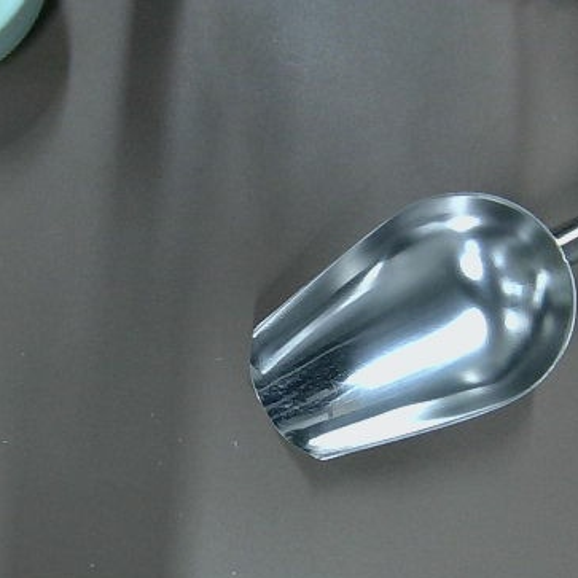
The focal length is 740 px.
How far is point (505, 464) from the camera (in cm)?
35.6
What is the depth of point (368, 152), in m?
0.366
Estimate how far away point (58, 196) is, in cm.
37.2
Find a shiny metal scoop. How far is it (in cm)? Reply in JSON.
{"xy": [441, 317], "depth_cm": 34.0}
